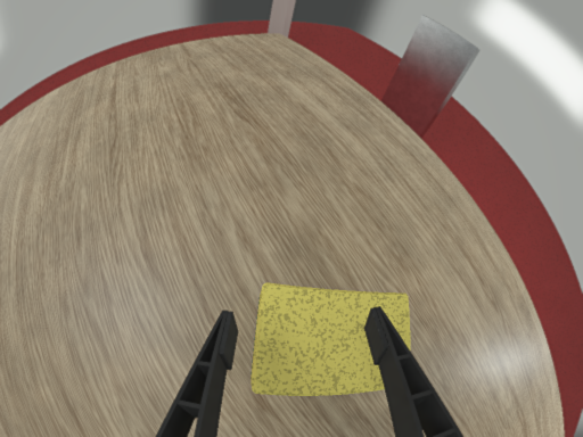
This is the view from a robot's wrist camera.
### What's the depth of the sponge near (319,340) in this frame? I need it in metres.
0.123 metres

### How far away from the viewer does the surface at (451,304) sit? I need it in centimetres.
18.8 centimetres

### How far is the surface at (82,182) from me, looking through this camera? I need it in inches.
7.0 inches

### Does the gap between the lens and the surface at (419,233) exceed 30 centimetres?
no

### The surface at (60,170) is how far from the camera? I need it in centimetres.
17.9 centimetres

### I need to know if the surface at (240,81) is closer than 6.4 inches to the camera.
no

